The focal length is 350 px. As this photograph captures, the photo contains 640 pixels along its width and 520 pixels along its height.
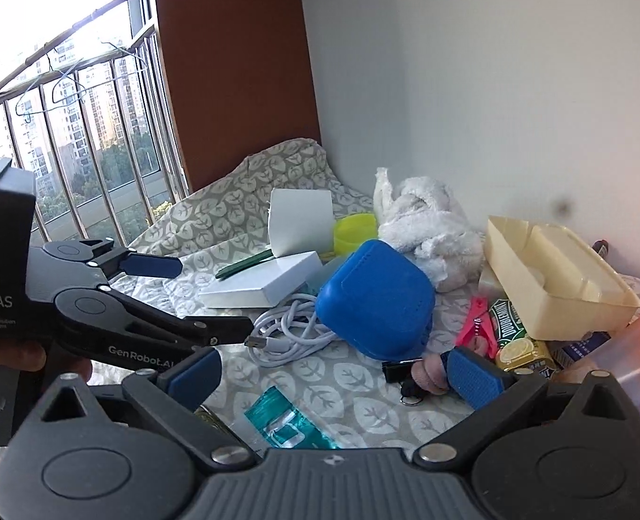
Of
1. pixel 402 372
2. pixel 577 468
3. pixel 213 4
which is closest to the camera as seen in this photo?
pixel 577 468

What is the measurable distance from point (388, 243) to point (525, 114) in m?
0.16

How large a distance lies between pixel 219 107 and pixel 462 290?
10.63 inches

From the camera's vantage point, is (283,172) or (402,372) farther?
(283,172)

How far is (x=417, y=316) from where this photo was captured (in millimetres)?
176

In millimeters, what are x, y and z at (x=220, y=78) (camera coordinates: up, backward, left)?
(176, -292, 98)

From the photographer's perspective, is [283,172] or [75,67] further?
[75,67]

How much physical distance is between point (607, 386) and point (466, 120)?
0.26 metres

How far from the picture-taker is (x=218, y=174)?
12.80 inches

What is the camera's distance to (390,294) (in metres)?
0.18

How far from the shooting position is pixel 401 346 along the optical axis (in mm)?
166

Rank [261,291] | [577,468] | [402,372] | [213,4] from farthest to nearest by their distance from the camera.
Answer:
[213,4], [261,291], [402,372], [577,468]

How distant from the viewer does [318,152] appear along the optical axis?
1.225ft

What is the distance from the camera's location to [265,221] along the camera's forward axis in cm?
35.7

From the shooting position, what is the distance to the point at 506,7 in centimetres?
18.8

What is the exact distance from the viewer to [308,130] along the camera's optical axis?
378mm

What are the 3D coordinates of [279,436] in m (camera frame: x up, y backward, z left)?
(-0.083, -0.147, 0.020)

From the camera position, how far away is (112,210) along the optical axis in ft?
2.80

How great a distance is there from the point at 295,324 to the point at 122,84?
0.95 metres

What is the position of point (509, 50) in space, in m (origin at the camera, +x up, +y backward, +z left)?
(0.168, -0.207, -0.148)

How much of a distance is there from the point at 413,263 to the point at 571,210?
16.2 centimetres

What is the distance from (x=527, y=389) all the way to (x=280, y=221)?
0.19 metres
